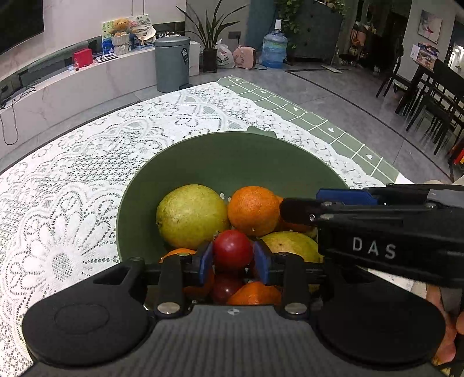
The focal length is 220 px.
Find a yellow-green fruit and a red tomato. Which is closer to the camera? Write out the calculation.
Yellow-green fruit: at (192, 212), depth ≈ 17.6 cm
Red tomato: at (232, 249), depth ≈ 14.6 cm
Comparison: 14.6 < 17.6
Closer: red tomato
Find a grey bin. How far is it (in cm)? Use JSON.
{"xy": [171, 50], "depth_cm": 117.5}
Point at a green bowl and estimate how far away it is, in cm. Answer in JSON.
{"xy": [223, 161], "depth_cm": 23.3}
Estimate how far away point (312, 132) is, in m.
0.401
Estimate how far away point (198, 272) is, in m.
0.099
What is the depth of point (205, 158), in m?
0.222
